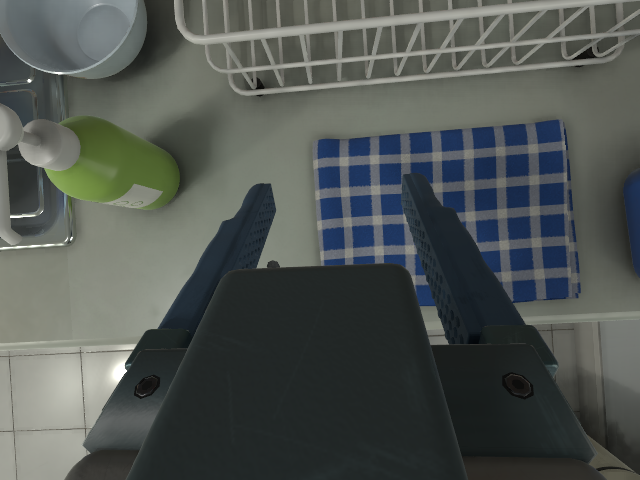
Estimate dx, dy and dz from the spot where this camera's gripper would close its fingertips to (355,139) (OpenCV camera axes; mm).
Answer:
(31, -87, 185)

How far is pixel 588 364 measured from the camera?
110.1 cm

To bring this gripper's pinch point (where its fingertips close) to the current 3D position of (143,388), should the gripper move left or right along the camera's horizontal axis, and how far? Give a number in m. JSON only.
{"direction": "left", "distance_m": 0.042}

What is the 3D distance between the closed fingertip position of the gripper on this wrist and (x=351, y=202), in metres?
0.187

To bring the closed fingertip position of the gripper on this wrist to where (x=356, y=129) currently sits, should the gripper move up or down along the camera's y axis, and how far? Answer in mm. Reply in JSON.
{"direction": "up", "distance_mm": 100}

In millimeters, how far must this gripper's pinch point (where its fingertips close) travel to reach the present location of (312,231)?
193

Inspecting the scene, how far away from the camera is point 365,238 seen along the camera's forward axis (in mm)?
351

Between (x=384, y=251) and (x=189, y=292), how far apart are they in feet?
0.907

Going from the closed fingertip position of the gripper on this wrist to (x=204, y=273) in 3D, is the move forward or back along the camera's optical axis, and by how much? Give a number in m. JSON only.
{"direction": "back", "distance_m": 0.062}

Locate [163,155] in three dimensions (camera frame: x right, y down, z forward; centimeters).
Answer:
(-16.7, -9.0, 33.7)

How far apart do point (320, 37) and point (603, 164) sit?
34.0cm

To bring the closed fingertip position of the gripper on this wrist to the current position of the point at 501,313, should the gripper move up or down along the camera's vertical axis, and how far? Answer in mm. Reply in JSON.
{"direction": "down", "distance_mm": 43}

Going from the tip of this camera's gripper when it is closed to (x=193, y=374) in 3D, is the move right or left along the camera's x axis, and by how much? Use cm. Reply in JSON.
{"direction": "left", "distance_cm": 2.3}

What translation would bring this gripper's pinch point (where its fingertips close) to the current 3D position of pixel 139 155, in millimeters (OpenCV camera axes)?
(-174, -53, 122)

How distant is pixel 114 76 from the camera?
1.218ft

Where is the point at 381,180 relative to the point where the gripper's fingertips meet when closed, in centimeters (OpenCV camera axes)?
(5.9, -4.1, 18.4)

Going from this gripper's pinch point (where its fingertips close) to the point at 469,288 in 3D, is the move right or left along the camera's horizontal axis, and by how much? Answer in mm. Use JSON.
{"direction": "right", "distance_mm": 33}

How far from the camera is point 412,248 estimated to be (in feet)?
1.143

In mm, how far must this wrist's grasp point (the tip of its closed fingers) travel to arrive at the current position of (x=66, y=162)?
217

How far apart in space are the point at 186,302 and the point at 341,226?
26.3cm
